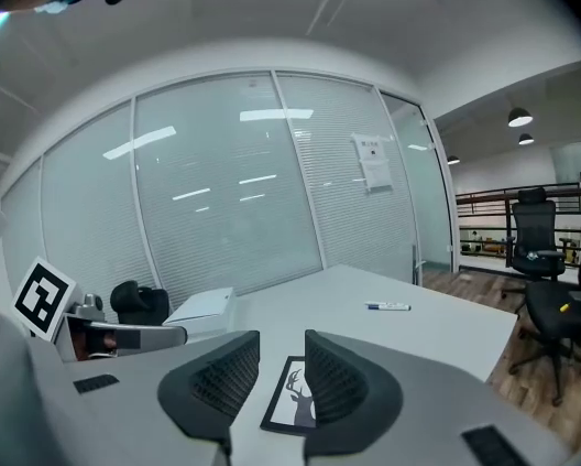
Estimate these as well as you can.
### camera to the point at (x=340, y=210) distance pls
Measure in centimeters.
Maybe 125.2 cm.

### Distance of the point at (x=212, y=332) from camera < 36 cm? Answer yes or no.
No.

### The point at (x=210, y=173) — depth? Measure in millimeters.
It's 982 mm away.

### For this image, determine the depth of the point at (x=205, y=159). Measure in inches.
About 38.2 in.

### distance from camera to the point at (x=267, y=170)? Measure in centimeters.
It's about 109.1 cm away.

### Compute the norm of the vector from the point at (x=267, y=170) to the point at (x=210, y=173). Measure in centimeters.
Just about 37.7 cm.

